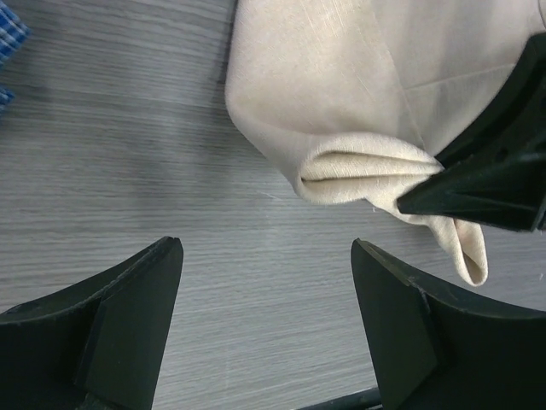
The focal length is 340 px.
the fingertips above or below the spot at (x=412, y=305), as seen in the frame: above
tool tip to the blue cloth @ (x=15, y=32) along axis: 5.1 centimetres
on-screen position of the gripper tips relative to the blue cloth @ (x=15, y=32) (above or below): below
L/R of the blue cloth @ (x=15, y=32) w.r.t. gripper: left
